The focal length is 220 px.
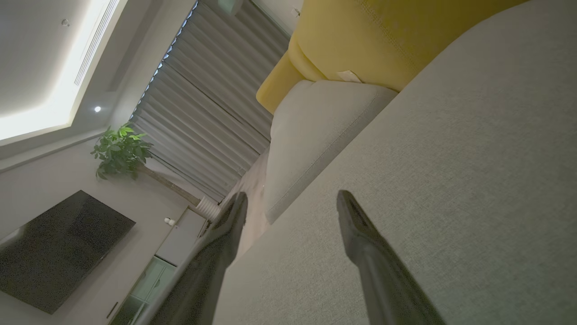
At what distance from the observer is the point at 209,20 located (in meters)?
3.221

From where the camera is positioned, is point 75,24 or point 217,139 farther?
point 217,139

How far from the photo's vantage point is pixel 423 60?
496 mm

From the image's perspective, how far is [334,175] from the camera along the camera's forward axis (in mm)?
404

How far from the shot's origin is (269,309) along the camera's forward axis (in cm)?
30.4

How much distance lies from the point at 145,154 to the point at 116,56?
4.487 feet

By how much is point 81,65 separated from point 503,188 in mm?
3931

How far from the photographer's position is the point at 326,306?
23.1 cm

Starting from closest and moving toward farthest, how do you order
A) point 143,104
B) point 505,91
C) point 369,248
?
point 369,248, point 505,91, point 143,104

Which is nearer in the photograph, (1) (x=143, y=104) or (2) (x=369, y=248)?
(2) (x=369, y=248)

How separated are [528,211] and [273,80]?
2.902 meters

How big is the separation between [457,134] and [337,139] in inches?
16.01

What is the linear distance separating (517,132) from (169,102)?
4.276 meters

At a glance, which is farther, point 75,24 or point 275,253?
point 75,24

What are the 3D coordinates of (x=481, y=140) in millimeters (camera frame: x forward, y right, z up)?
(207, 184, 39)

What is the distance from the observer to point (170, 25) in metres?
3.210

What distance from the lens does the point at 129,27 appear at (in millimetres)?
2802

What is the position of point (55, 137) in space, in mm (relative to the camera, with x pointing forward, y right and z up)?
(2841, -3137, 578)

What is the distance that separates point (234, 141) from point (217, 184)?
933mm

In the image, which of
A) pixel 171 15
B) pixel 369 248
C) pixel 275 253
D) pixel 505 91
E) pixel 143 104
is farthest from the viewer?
pixel 143 104

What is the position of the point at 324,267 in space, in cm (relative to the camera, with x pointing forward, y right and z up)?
(26.8, 4.3, -10.6)

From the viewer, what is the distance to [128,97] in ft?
11.763

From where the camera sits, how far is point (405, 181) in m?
0.251
